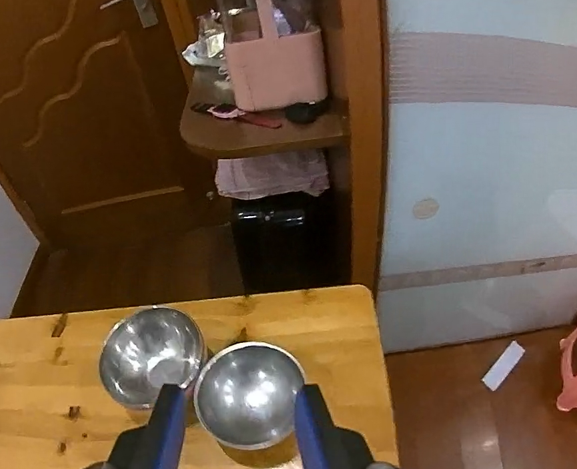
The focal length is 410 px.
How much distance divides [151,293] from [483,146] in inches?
46.46

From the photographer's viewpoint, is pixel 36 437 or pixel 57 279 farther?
pixel 57 279

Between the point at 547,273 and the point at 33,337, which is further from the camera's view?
the point at 547,273

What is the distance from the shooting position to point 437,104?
59.4cm

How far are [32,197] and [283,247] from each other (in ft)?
3.58

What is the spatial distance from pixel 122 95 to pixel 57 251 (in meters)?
0.85

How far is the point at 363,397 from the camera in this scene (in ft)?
1.34

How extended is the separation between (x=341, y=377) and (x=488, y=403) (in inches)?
32.97

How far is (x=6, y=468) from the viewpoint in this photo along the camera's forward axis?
0.36 metres

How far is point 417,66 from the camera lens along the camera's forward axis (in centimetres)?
54.7

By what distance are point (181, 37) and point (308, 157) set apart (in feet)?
1.70

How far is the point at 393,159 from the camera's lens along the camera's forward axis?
26.25 inches

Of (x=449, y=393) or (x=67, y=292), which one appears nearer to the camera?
(x=449, y=393)

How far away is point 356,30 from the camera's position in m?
0.49

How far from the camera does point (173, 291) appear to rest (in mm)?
1392

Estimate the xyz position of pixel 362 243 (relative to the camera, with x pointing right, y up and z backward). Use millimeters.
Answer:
(143, -16, -783)

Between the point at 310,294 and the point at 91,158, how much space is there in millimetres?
1159

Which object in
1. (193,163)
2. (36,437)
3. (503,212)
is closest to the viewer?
(36,437)

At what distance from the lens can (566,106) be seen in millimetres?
584

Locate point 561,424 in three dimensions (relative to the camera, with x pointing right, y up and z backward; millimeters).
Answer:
(833, -514, -911)

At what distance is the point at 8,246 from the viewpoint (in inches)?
53.11

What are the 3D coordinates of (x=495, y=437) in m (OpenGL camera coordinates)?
(0.596, -0.535, -0.929)

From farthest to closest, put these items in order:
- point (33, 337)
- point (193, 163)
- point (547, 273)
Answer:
point (193, 163)
point (547, 273)
point (33, 337)
